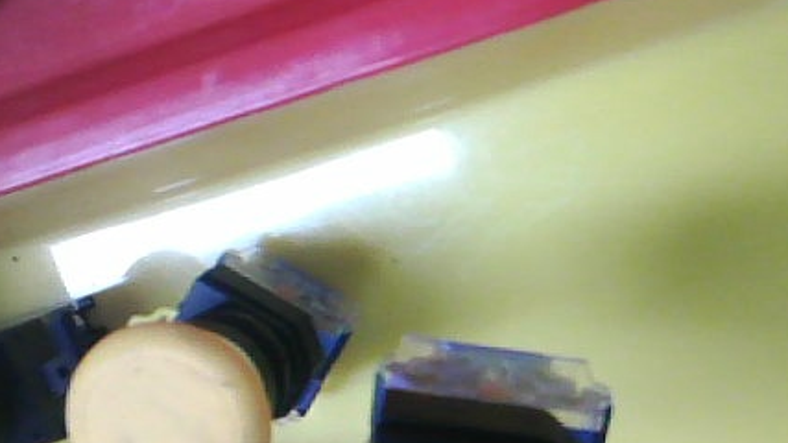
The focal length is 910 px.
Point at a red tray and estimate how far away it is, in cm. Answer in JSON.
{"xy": [106, 47], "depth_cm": 22.2}
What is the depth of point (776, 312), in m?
0.225
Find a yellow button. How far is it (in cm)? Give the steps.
Position in the image: (168, 401)
Edges: (67, 420), (270, 420)
Apparent span = 270 - 67 = 203 px
Actual span ~ 3.7 cm
Distance = focal length * actual span / apparent span = 910 * 3.7 / 203 = 16.6 cm
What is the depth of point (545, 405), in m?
0.128
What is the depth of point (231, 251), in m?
0.221
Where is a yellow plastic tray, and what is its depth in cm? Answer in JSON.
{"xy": [746, 183], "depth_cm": 21.8}
